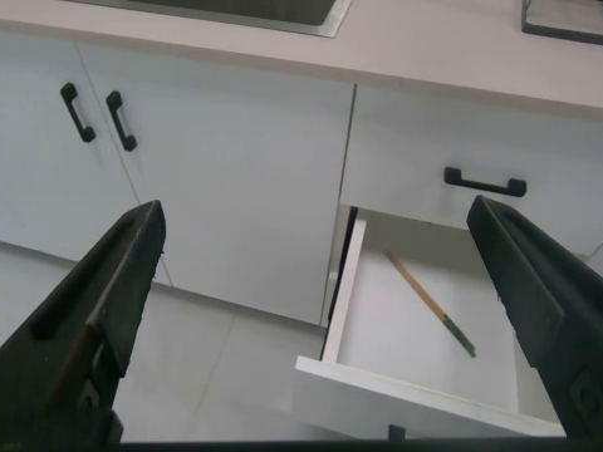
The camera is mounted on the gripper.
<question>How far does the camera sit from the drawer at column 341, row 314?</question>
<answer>0.581 m</answer>
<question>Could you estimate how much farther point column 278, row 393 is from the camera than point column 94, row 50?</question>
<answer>0.468 m</answer>
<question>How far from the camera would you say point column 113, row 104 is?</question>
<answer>0.600 m</answer>
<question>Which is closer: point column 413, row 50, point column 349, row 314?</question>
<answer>point column 413, row 50</answer>
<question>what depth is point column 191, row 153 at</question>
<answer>0.667 m</answer>
